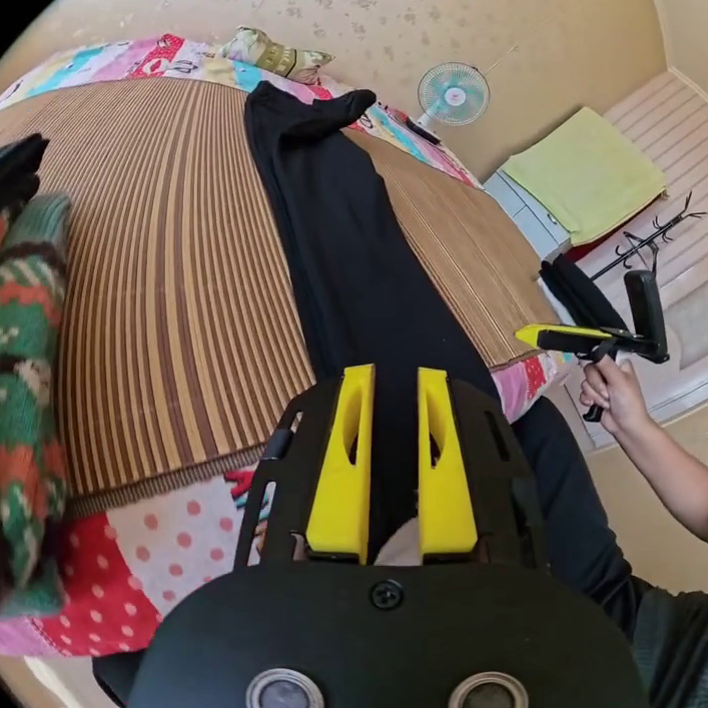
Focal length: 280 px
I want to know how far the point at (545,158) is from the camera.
Its depth is about 169.7 centimetres.
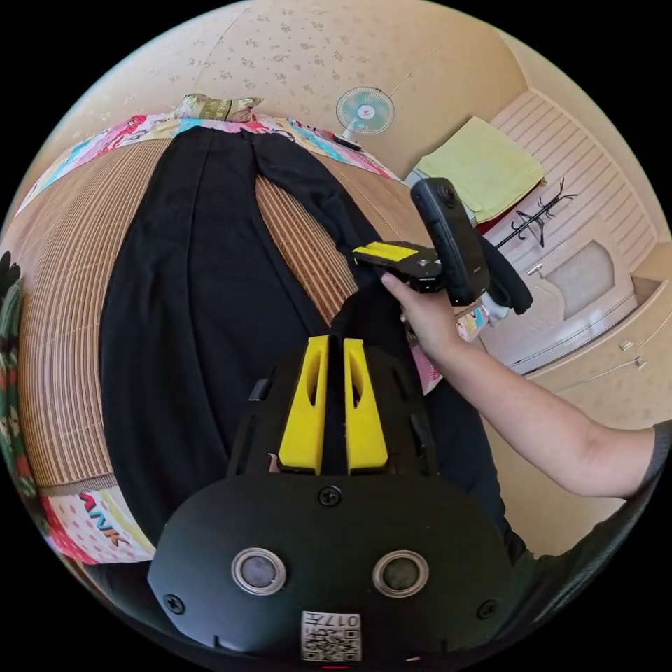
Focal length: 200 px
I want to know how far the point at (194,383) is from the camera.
Its depth is about 15.6 centimetres.
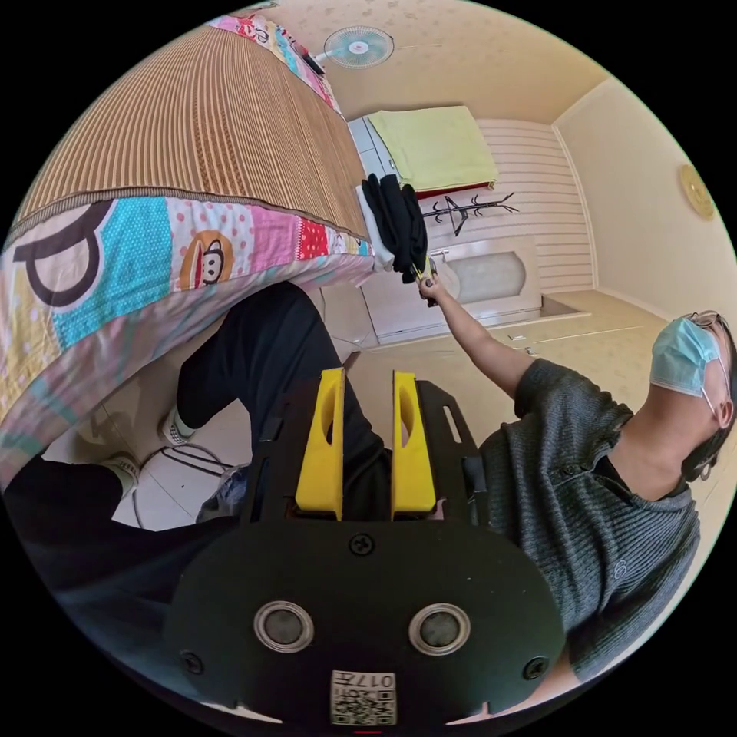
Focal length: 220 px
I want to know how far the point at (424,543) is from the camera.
Its depth is about 4.6 centimetres.
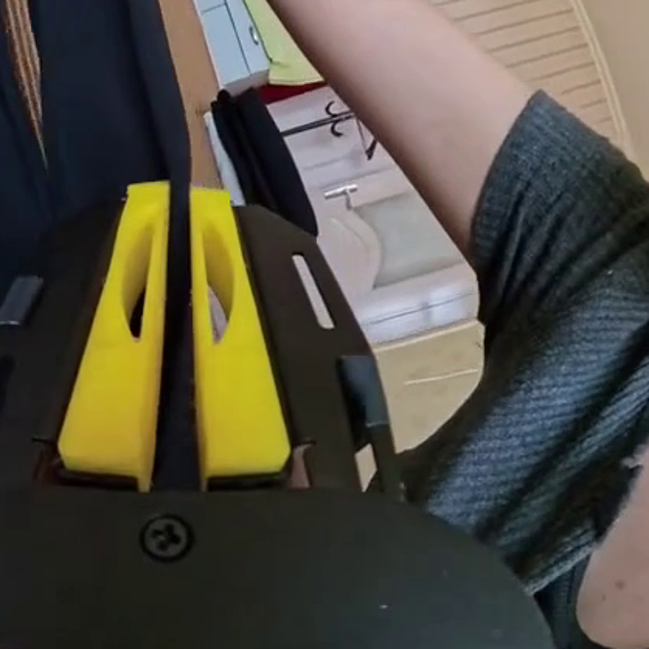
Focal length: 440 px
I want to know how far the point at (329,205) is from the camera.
Its depth is about 267.0 centimetres.
